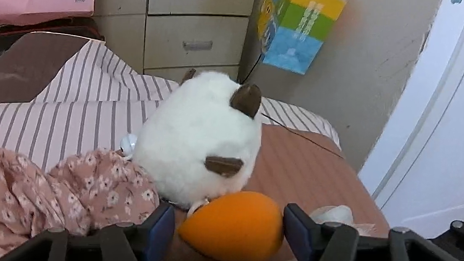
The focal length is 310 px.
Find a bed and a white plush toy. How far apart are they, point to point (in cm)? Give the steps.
Bed: at (306, 167), depth: about 24.4 cm
White plush toy: at (199, 144), depth: about 15.8 cm
Gap across the image: about 8.0 cm
Depth gap = 24.4 - 15.8 = 8.6 cm
Straight-line distance = sqrt(gap across the image^2 + depth gap^2) = sqrt(8.0^2 + 8.6^2) = 11.7 cm
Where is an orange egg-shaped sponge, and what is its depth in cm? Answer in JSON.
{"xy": [233, 228], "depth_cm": 14.0}
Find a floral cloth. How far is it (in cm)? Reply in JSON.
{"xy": [54, 197], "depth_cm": 11.9}
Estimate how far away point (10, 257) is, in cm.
6.8
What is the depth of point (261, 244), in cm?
13.7
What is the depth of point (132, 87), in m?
0.34
